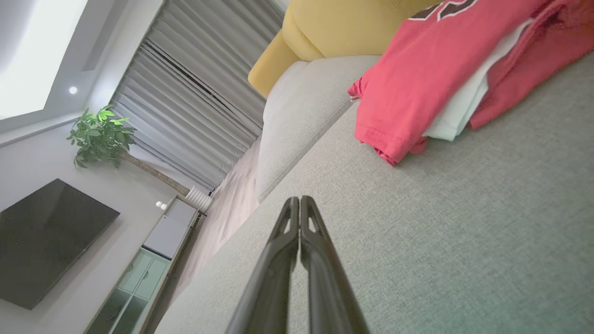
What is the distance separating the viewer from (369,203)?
218 millimetres

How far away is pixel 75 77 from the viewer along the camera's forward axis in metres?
2.78

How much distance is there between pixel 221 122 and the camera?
11.931 feet

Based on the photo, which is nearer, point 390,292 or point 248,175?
point 390,292

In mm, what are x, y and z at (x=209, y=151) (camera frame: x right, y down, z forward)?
(-1463, -570, 3828)

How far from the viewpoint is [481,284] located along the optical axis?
0.408 ft

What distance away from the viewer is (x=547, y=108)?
0.14 m

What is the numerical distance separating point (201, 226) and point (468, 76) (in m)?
3.24

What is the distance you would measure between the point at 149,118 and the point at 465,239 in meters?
4.28

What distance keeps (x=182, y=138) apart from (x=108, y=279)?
231.3 centimetres

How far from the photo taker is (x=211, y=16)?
3.00 m

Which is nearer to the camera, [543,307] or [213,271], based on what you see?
[543,307]

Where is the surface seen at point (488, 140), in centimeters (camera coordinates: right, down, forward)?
(14.1, -3.3, 16.5)

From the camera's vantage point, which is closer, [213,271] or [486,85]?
[486,85]

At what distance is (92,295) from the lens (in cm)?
189.0

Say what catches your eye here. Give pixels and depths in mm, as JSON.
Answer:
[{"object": "dark screen", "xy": [46, 240], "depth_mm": 1839}, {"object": "plant", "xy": [100, 136], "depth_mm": 2725}]

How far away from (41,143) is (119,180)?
87.9 centimetres

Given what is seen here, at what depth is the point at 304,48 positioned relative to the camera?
1643 millimetres
